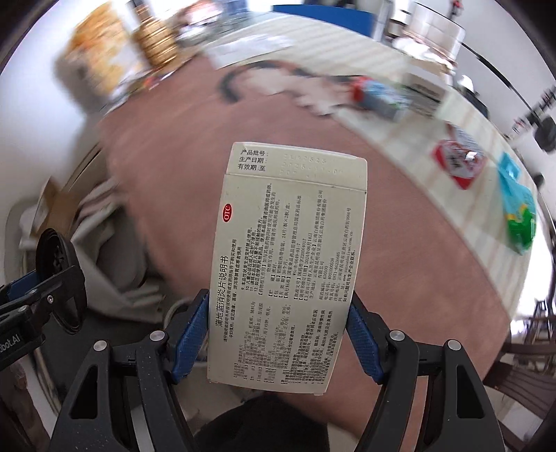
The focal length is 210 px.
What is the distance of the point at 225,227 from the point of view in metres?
0.10

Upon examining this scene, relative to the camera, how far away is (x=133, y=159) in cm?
28.9

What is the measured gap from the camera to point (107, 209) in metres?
0.51

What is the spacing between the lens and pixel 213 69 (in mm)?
342

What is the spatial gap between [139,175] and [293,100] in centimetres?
26.9

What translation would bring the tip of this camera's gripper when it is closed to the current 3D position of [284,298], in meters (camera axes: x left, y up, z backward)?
(-0.003, 0.006, 0.030)

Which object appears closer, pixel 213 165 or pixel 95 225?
pixel 213 165

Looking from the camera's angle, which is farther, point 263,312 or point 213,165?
point 213,165

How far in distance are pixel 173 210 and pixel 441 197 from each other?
364 mm

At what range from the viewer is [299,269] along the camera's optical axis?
9.9 centimetres

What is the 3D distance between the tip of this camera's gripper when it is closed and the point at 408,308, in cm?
16.8

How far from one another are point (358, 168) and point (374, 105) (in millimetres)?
259

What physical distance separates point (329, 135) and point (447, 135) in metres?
0.24

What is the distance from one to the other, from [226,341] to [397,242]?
20.9cm

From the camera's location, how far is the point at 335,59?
0.33 m

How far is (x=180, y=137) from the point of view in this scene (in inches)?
11.34

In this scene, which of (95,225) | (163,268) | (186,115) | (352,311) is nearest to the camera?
(352,311)

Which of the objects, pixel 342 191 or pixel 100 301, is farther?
pixel 100 301

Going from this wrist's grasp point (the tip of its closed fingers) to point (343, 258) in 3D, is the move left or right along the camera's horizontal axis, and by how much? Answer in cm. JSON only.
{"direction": "right", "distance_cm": 3.1}

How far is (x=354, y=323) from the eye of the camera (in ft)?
0.29

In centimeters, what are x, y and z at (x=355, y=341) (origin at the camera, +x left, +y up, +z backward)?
(-3.6, -4.8, -8.4)

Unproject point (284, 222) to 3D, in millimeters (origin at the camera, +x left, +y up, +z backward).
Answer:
(-4, 6, -101)

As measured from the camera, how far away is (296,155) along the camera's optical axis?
0.337ft

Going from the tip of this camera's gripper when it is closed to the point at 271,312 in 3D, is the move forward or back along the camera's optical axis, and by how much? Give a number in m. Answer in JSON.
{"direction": "back", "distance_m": 0.030}

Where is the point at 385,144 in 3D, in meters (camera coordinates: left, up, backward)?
(-0.157, 0.130, -0.258)

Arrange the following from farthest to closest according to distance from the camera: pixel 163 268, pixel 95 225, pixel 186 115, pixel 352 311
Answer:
pixel 95 225 → pixel 186 115 → pixel 163 268 → pixel 352 311

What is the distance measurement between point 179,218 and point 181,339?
0.21 metres
